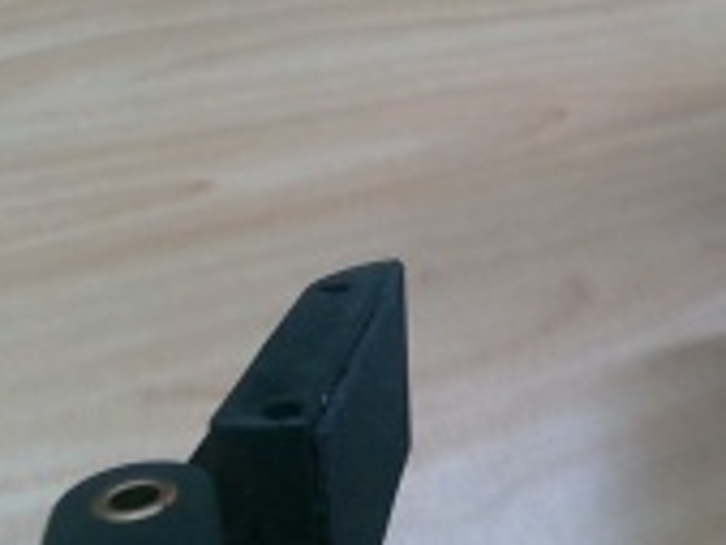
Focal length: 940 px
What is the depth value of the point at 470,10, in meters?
0.295m.
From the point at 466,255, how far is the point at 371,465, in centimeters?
13.8cm.
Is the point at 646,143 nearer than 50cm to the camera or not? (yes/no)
Yes.
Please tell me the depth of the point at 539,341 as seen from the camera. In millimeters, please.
205mm.
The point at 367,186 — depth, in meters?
0.239m.
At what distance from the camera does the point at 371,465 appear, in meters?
0.089m.
